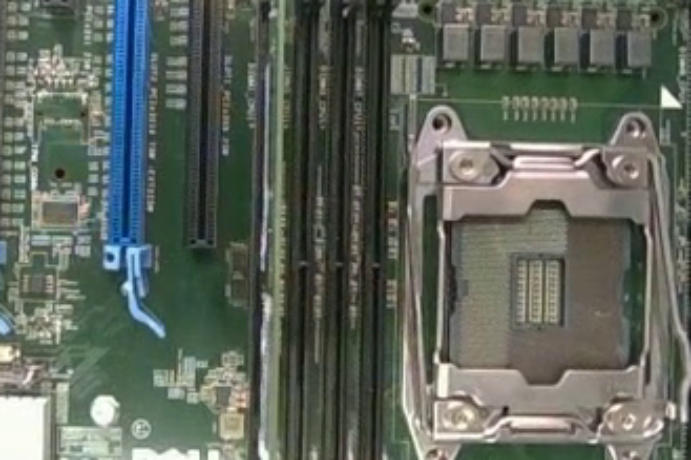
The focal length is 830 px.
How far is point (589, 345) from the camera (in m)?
0.233
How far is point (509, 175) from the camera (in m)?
0.229
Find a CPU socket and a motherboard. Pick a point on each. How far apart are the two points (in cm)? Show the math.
CPU socket: at (542, 301), depth: about 23.4 cm
Motherboard: at (305, 127), depth: about 23.4 cm
Offset across the image: about 8.3 cm
Depth offset = 23.4 - 23.4 = 0.0 cm
Distance = sqrt(offset across the image^2 + depth offset^2) = sqrt(8.3^2 + 0.0^2) = 8.3 cm
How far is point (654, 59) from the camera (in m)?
0.239
